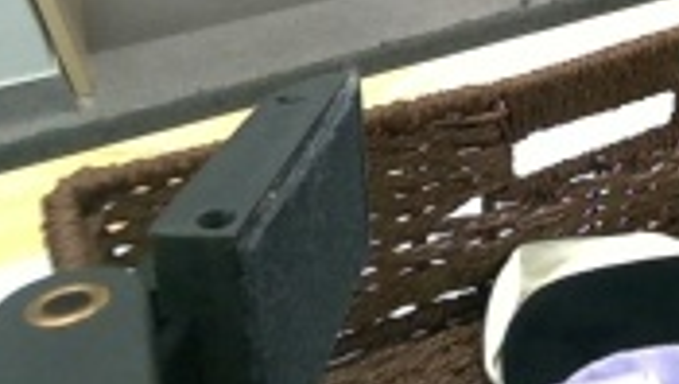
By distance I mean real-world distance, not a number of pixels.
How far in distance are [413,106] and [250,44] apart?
1.384m

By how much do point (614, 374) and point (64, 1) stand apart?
1.463 m

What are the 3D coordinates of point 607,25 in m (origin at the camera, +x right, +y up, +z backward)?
(0.165, 0.103, -0.499)

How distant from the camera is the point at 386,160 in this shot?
1.011ft

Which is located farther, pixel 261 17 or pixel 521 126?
pixel 261 17

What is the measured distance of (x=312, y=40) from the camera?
1.634 meters

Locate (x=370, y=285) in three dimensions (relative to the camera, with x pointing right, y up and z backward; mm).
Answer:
(14, -36, -340)

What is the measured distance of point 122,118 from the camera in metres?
1.526

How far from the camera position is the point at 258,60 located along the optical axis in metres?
1.608

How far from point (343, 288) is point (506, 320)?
0.815ft

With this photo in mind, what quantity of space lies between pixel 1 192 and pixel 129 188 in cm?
23.3

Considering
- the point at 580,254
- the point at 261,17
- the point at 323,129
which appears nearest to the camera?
the point at 323,129

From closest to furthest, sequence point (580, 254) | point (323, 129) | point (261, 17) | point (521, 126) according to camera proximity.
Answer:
point (323, 129) < point (521, 126) < point (580, 254) < point (261, 17)

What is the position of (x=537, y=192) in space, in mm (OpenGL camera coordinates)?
(80, -1, -337)

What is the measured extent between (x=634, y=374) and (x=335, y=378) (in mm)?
122

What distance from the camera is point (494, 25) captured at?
1588 mm

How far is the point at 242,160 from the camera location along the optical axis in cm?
8.3

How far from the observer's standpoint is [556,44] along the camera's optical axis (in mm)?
487

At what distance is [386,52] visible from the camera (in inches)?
61.93

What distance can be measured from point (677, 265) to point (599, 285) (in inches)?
1.26

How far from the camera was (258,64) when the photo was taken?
160.1cm

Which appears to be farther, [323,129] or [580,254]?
[580,254]

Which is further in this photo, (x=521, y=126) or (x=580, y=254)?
(x=580, y=254)
